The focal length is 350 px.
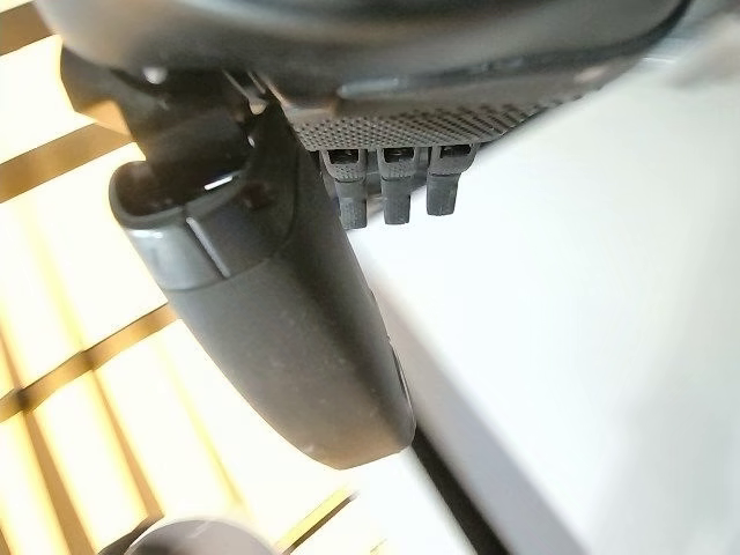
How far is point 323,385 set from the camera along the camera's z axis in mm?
77

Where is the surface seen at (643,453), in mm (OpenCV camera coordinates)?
(242, 146, 307)

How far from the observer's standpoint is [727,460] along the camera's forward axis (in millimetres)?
312

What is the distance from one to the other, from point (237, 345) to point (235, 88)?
4.2cm

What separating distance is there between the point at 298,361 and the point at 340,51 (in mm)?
53

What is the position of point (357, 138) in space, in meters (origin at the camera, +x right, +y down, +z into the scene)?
(-0.003, -0.036, 0.082)

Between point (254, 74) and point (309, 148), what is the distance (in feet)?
0.14

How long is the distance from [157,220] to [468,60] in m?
0.05

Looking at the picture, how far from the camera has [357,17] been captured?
0.04 meters

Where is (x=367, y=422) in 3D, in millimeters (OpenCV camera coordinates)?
(-1, 35, 91)

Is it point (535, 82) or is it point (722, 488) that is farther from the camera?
point (722, 488)

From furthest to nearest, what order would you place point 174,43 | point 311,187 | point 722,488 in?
point 722,488
point 311,187
point 174,43

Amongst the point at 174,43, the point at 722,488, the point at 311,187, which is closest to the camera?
the point at 174,43

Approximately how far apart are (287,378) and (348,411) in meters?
0.02

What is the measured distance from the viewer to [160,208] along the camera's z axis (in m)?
0.05

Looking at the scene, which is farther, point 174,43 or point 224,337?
point 224,337

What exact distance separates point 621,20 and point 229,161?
55 millimetres

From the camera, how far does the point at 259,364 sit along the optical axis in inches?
2.72

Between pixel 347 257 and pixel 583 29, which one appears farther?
pixel 347 257

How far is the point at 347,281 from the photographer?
7.1 centimetres

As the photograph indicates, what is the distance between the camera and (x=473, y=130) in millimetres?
78

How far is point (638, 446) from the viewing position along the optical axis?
30.9 centimetres

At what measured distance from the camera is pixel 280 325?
6.4 centimetres
